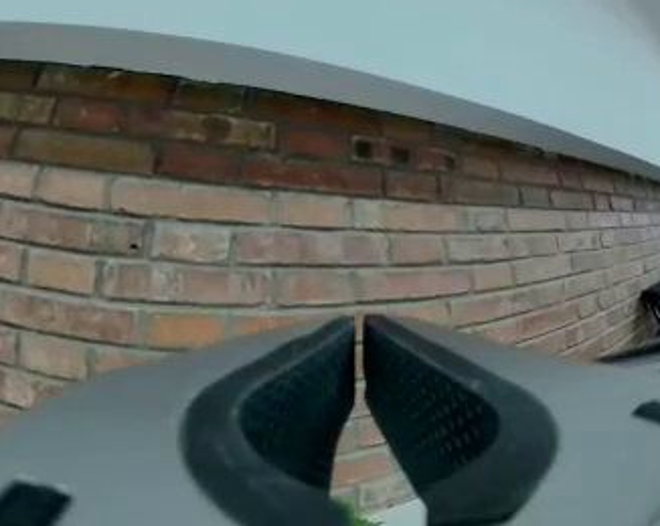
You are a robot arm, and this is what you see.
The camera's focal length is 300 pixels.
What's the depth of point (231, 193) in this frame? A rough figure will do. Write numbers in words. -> Seventeen inches
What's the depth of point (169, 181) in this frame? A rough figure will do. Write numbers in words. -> Sixteen inches
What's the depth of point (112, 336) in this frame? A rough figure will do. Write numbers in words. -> Fifteen inches
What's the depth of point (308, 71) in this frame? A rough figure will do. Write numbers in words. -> Fourteen inches
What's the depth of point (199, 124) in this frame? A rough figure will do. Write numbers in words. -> Sixteen inches
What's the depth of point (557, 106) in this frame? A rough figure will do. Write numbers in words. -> Nineteen inches
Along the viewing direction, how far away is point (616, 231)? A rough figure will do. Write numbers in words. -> Thirty inches
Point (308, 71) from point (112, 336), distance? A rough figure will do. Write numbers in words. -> Seventeen inches
